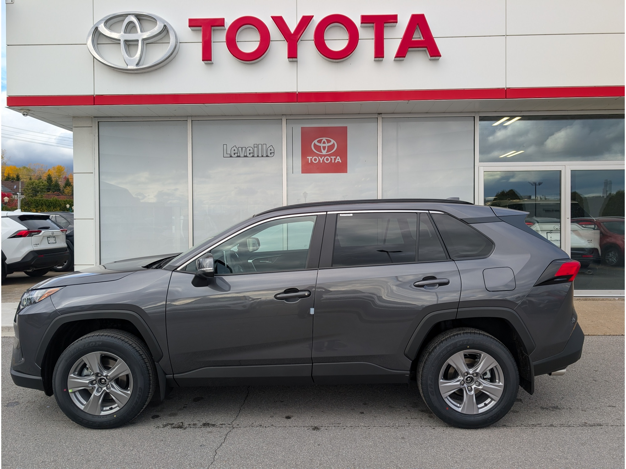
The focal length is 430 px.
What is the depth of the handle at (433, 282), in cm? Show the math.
Edges: (413, 283), (449, 282)
True size ≈ 25.9 cm
Apparent size = √((449 − 413)² + (283 − 282)²) = 36 px
Depth = focal length × true size / apparent size = 430 × 25.9 / 36 = 309.4 cm
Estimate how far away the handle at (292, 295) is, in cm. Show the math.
Edges: (274, 296), (310, 293)
True size ≈ 26.9 cm
Apparent size = √((310 − 274)² + (296 − 293)²) = 36 px
Depth = focal length × true size / apparent size = 430 × 26.9 / 36 = 321.3 cm
